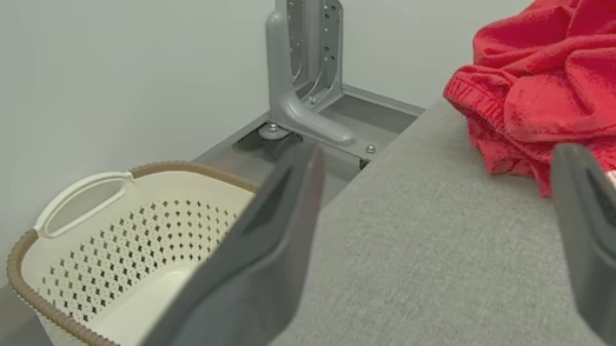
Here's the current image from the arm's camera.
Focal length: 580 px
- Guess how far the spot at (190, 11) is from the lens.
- 75.9 cm.
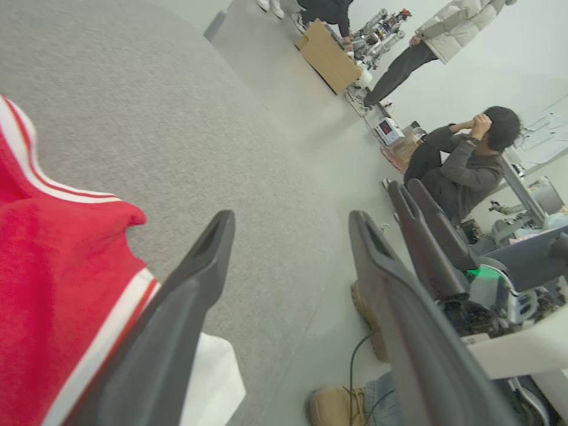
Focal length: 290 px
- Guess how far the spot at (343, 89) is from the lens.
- 269.2 cm.
